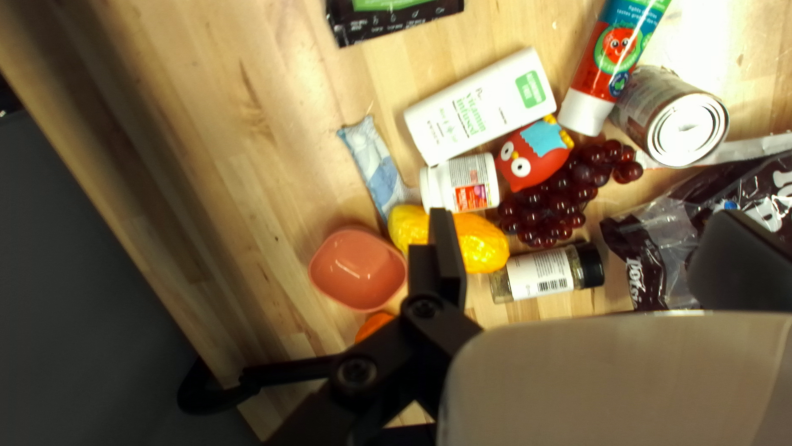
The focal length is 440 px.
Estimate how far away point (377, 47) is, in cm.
36.7
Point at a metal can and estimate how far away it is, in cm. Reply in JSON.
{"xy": [669, 115], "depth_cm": 29.6}
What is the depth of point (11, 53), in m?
0.40
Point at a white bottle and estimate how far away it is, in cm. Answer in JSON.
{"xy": [499, 99], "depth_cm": 34.9}
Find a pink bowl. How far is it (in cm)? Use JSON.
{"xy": [359, 265], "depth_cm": 47.0}
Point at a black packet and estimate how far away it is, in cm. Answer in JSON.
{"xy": [361, 19], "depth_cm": 34.8}
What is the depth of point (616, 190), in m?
0.41
